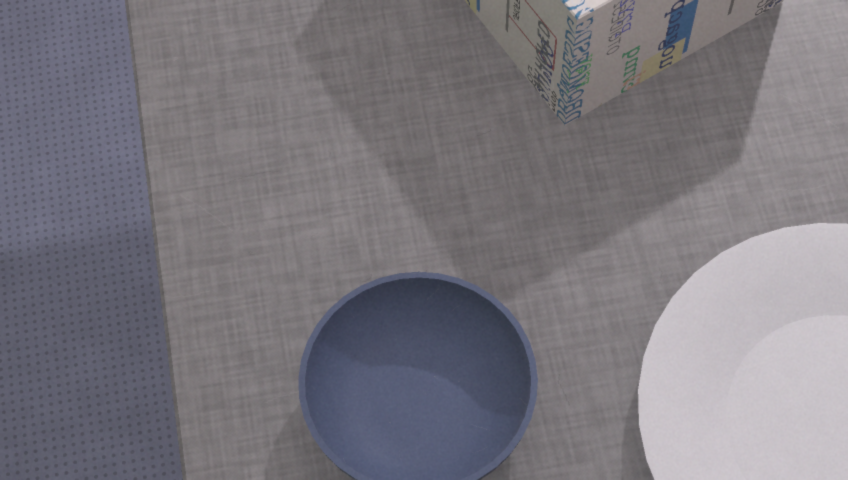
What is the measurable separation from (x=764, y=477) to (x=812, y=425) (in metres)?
0.035

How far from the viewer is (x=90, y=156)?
1.833 metres

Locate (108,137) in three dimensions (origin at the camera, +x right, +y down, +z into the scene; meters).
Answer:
(-0.360, -0.117, 1.844)

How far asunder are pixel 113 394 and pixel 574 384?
1026 mm

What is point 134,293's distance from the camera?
5.752ft

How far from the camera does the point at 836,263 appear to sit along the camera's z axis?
770mm

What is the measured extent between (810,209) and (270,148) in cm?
27.2

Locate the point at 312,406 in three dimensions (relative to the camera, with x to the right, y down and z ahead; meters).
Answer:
(-0.050, 0.075, 0.731)

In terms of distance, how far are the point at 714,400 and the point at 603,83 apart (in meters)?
0.171

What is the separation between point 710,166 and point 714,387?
122mm

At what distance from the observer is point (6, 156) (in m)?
1.835

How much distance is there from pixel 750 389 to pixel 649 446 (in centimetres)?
6.2

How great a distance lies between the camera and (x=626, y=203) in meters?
0.802

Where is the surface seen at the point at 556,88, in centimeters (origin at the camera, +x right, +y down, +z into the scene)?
(6.6, -7.6, 80.6)

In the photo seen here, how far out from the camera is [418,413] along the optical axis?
0.749 meters

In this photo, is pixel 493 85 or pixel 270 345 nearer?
pixel 270 345

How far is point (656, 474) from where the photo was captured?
2.355 ft

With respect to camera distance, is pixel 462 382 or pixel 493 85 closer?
pixel 462 382

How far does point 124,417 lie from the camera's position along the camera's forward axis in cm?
168.8

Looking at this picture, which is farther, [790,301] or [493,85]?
[493,85]

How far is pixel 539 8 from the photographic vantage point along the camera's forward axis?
772 millimetres
